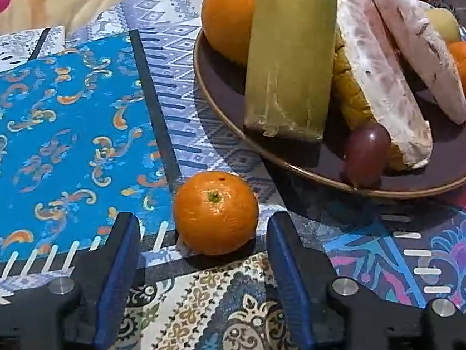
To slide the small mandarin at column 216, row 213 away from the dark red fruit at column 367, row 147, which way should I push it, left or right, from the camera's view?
left
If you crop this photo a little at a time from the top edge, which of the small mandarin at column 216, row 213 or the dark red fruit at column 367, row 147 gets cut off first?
the dark red fruit
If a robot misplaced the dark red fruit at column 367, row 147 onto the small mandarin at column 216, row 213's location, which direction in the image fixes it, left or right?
right
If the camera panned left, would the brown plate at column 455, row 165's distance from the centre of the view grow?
yes
